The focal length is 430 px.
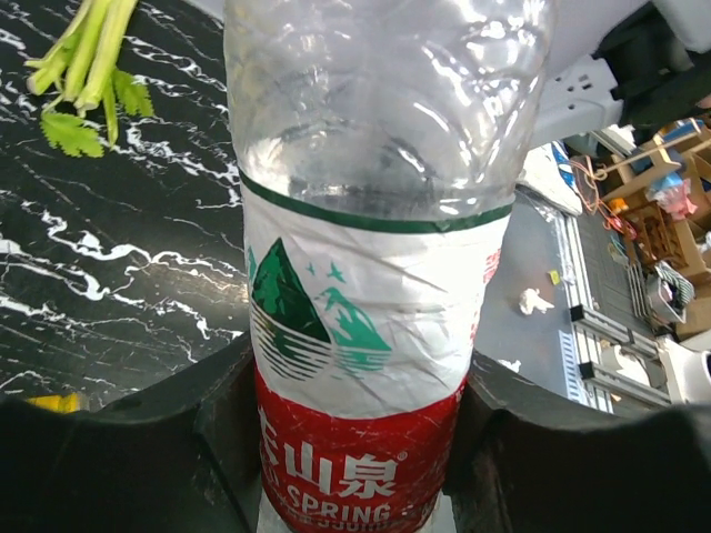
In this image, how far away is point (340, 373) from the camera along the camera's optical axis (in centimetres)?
7.6

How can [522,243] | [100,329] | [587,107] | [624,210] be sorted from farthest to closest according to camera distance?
[624,210], [522,243], [587,107], [100,329]

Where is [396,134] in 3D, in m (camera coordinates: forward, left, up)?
(0.063, -0.006, 0.020)

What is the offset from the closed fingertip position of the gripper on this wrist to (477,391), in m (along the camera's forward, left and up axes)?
(-0.064, -0.026, -0.005)

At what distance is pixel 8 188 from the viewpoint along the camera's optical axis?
15.19 inches

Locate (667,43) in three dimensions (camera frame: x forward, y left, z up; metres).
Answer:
(0.378, -0.273, 0.200)

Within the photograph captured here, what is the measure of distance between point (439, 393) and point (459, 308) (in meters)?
0.02

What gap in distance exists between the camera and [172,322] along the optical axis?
1.371ft

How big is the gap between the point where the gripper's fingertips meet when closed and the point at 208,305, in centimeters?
33.1

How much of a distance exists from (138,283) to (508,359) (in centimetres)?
52.0

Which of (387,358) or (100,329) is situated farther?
(100,329)

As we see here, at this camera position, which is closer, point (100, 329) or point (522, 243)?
point (100, 329)

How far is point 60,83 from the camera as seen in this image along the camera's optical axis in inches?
17.50

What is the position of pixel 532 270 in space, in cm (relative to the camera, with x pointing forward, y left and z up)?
(79.7, -32.4, 0.0)

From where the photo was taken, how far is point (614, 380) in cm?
75.9

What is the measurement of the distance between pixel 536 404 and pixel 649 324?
329.6cm

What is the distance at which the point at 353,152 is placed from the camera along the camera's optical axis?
6.4cm

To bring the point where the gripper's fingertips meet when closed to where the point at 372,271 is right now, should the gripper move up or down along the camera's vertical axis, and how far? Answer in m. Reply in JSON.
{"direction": "up", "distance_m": 0.019}

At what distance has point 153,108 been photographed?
0.50 metres

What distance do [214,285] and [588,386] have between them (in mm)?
651

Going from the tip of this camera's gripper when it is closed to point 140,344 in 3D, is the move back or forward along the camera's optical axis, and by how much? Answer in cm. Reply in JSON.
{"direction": "forward", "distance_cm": 24.5}

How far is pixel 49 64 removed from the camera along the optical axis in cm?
43.8

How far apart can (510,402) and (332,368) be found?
0.110ft

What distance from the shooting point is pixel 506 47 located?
67 millimetres

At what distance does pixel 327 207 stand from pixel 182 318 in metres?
0.40

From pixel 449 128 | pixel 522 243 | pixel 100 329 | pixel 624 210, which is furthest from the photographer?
pixel 624 210

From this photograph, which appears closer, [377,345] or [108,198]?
[377,345]
